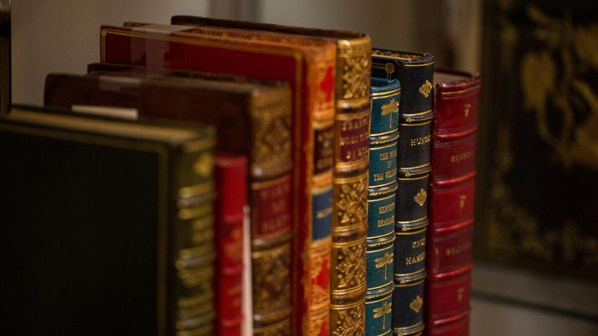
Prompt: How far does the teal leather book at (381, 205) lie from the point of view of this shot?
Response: About 0.917 m.

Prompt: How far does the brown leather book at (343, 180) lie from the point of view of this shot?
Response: About 0.867 m.

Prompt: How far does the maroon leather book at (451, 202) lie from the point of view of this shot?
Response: About 0.971 m.

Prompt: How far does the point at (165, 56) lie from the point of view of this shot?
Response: About 0.880 m.

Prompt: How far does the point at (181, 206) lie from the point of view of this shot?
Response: About 0.757 m.

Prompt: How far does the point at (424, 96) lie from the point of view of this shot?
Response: About 0.928 m.

